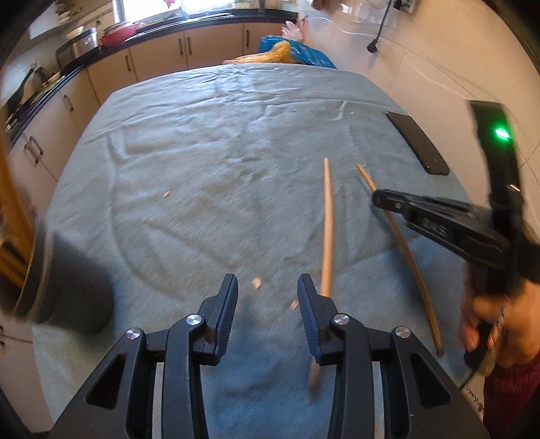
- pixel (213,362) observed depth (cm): 7
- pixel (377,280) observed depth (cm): 17
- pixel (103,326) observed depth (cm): 12
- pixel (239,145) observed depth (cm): 24
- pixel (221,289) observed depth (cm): 11
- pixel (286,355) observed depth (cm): 14
